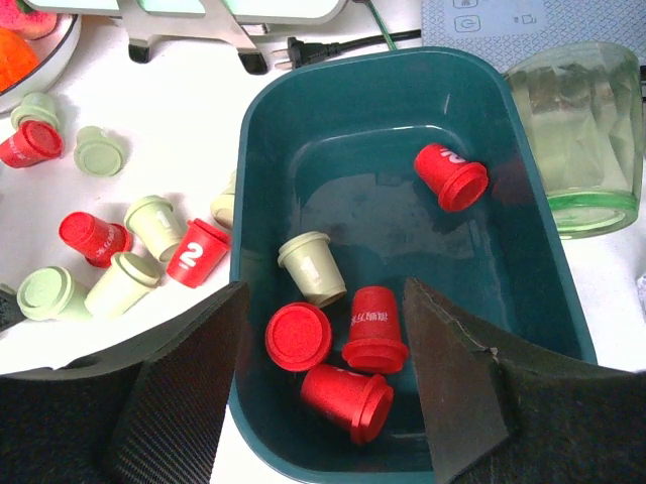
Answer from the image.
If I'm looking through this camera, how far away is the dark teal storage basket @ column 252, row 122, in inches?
10.0 in
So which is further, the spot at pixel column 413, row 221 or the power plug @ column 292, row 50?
The power plug @ column 292, row 50
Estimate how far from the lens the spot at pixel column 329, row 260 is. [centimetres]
24.8 cm
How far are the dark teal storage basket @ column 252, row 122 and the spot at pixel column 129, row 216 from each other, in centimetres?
11.1 cm
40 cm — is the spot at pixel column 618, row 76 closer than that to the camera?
Yes
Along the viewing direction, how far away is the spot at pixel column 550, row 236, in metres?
0.191 m
